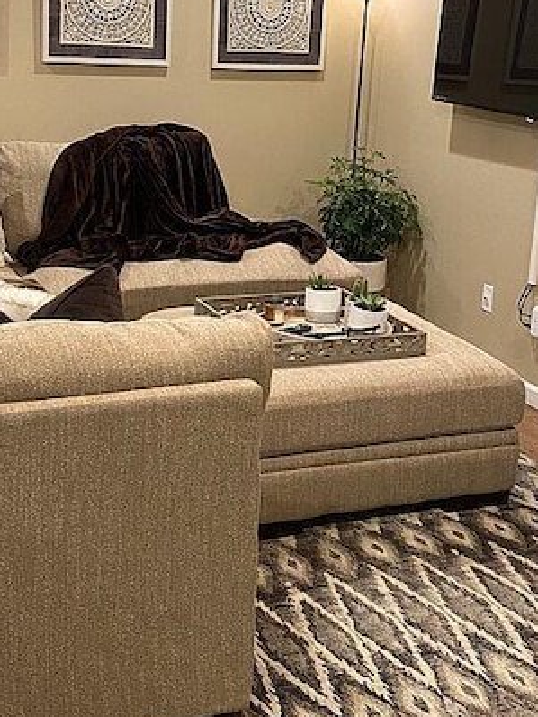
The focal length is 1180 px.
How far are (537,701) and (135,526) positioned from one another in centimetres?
109

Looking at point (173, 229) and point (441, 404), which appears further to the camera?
point (173, 229)

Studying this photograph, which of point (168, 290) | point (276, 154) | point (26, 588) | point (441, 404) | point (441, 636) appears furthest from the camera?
point (276, 154)

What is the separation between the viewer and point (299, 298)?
4.14 meters

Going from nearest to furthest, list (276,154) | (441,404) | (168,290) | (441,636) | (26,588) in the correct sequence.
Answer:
(26,588)
(441,636)
(441,404)
(168,290)
(276,154)

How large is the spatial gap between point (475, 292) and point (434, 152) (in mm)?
697

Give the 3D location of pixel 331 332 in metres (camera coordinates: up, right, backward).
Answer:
(0.08, 0.20, -3.74)

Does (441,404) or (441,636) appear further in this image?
(441,404)

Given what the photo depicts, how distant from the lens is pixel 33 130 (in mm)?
5172

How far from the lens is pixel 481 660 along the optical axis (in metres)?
2.91

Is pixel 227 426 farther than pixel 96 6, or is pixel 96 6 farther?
pixel 96 6

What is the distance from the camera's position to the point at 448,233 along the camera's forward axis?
207 inches

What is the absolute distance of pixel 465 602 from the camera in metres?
3.17

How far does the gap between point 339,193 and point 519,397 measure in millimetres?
2077

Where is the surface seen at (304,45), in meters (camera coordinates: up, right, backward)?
(1.50, 0.17, -5.57)

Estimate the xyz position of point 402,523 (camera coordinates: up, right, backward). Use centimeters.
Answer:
(-49, 40, -361)

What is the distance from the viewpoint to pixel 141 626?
92.5 inches

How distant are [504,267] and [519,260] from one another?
0.36 ft

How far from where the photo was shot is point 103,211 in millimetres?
4867

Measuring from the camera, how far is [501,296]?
4896 millimetres

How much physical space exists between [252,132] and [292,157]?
10.0 inches

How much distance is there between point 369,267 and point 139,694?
3.30m

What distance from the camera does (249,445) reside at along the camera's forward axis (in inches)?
92.2
